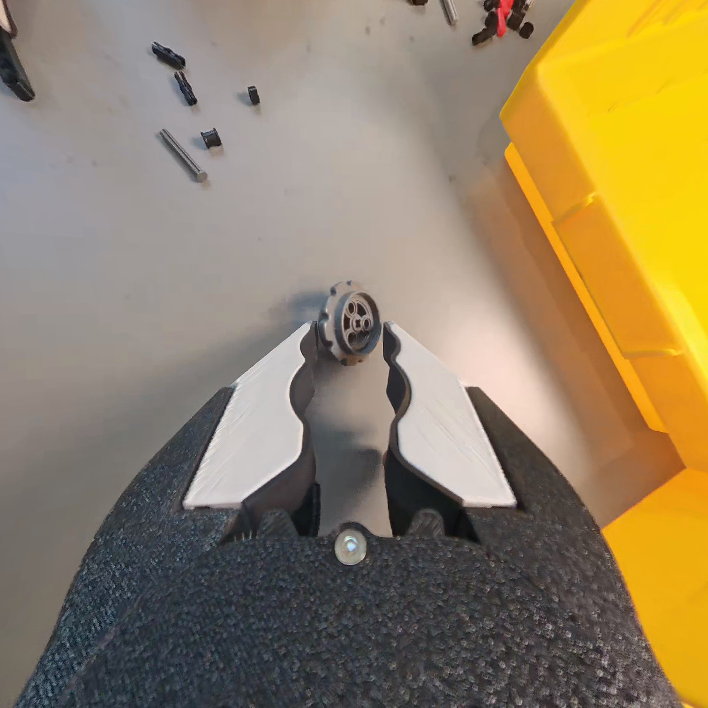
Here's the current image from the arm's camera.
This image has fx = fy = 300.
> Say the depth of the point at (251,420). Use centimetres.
Looks like 8.1 cm.
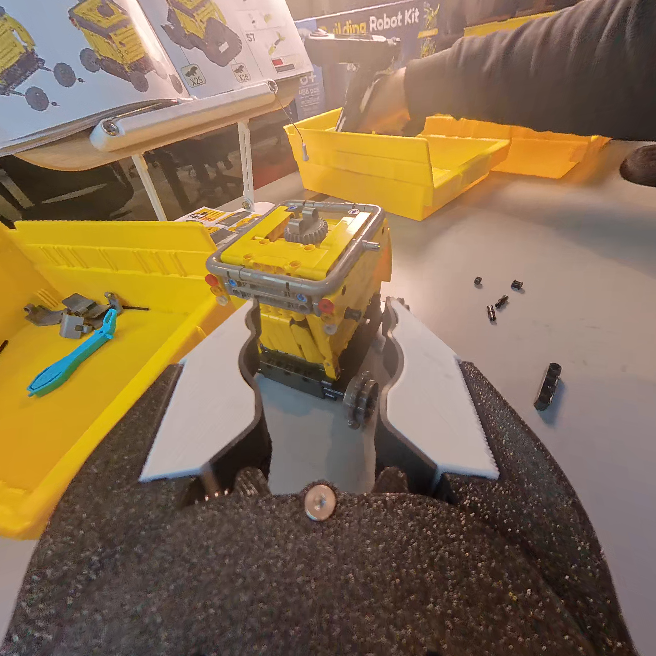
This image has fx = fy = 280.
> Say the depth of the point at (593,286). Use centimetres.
Looks like 25.7 cm.
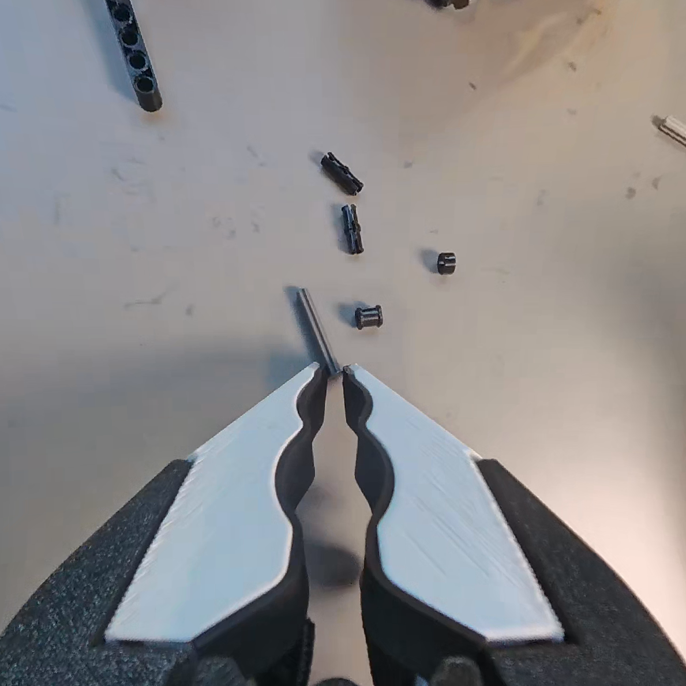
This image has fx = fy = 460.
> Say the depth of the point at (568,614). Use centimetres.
Looks like 6.1 cm.
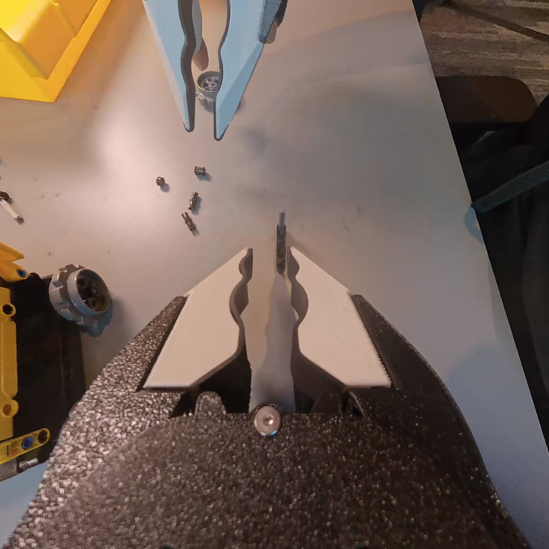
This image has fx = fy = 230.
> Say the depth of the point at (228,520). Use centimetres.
Looks like 3.9 cm.
